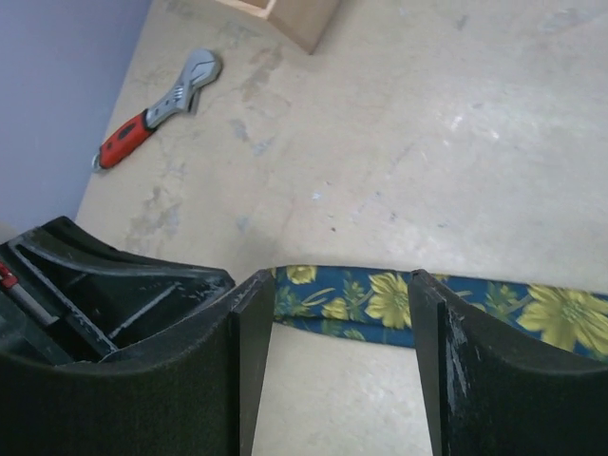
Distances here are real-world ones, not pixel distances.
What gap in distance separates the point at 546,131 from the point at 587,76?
3.5cm

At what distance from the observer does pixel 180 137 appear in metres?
0.465

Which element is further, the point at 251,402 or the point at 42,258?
the point at 42,258

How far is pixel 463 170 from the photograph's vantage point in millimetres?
244

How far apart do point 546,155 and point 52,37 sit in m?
0.589

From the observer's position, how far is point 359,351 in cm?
26.9

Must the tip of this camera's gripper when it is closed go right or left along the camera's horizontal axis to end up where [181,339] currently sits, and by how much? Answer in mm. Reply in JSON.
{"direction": "left", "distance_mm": 38}

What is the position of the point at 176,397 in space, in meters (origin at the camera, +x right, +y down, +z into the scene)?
(-0.020, 0.026, 0.065)

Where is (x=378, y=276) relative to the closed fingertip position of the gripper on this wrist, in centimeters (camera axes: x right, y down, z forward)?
(3.4, 1.3, 10.7)

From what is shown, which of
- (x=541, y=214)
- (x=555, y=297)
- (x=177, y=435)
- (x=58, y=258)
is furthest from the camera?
(x=58, y=258)

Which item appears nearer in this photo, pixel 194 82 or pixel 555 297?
pixel 555 297

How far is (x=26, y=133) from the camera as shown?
1.857 feet

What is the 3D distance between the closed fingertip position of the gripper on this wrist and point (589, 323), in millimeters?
122

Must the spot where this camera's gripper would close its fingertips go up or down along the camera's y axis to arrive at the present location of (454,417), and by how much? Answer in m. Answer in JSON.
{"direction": "down", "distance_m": 0.023}

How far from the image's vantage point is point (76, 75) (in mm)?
574

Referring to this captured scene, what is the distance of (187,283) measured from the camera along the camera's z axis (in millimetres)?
273

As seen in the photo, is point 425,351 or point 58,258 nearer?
point 425,351

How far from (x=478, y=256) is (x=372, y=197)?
8.5cm

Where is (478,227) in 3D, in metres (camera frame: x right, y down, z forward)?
(0.102, 0.000, 0.232)

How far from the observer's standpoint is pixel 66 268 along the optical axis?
25.8 cm

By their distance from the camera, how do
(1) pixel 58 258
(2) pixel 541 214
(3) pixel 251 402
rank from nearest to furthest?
(3) pixel 251 402 → (2) pixel 541 214 → (1) pixel 58 258

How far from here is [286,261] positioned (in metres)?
0.328

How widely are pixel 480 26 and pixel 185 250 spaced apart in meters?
0.319

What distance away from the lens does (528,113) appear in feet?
0.736

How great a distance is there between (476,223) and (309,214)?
0.429ft

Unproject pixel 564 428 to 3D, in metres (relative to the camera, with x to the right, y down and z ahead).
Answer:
(0.032, 0.025, 0.047)

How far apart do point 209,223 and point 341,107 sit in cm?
16.9
